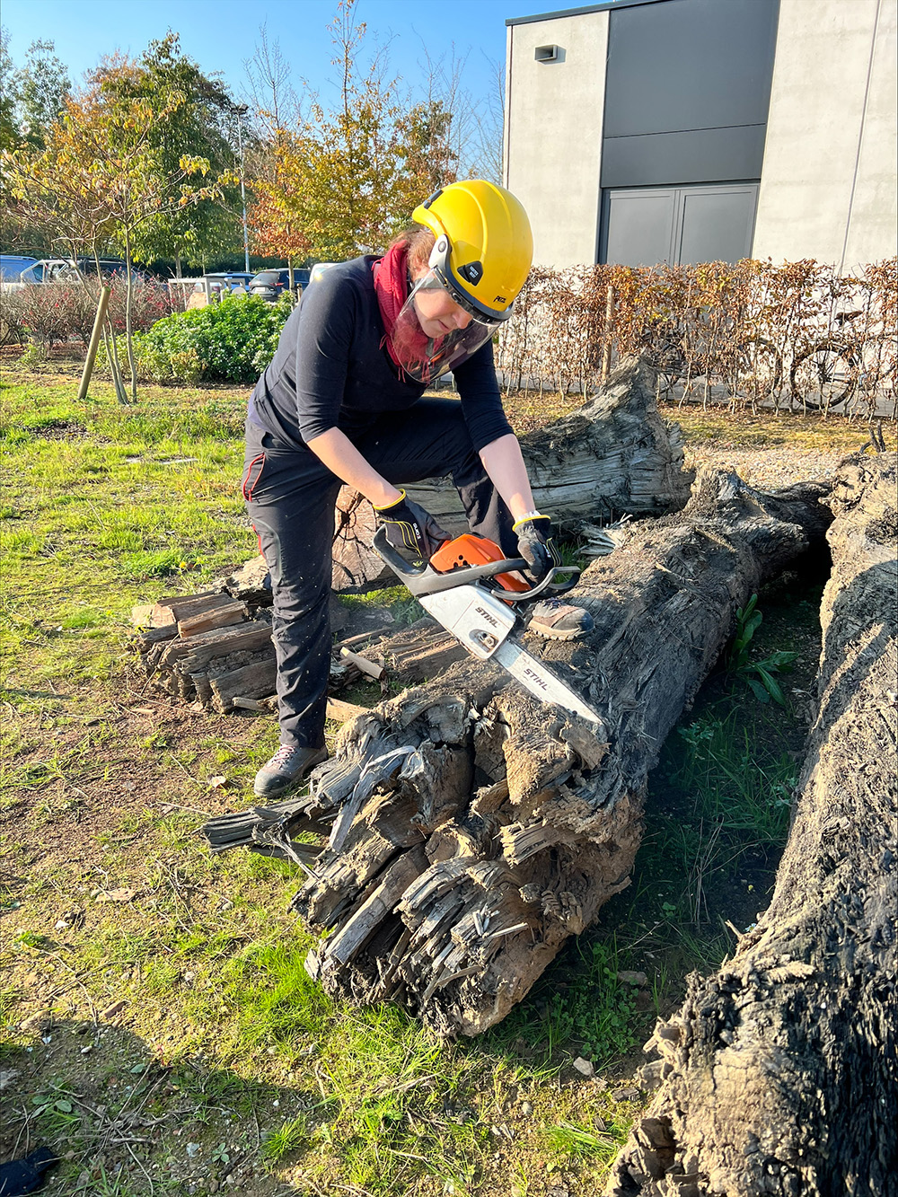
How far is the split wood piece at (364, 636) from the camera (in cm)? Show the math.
Endpoints: (339, 645), (391, 627)
Physical size ≈ 29.8 cm
Apparent size = √((391 − 339)² + (645 − 627)²) = 55 px
Focal length ≈ 770 px
Distance from the camera = focal length × physical size / apparent size = 770 × 29.8 / 55 = 417.2 cm
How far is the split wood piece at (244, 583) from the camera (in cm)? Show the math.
Endpoints: (223, 582), (271, 582)
Physical size ≈ 25.9 cm
Apparent size = 271 − 223 = 48 px
Distance from the camera = focal length × physical size / apparent size = 770 × 25.9 / 48 = 415.5 cm
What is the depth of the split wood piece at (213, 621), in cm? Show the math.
Endpoints: (178, 629), (248, 609)
Physical size ≈ 36.7 cm
Apparent size = √((248 − 178)² + (629 − 609)²) = 73 px
Distance from the camera = focal length × physical size / apparent size = 770 × 36.7 / 73 = 387.1 cm
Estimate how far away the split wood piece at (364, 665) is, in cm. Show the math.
Endpoints: (340, 652), (384, 675)
Physical size ≈ 24.5 cm
Apparent size = √((384 − 340)² + (675 − 652)²) = 50 px
Distance from the camera = focal length × physical size / apparent size = 770 × 24.5 / 50 = 377.3 cm
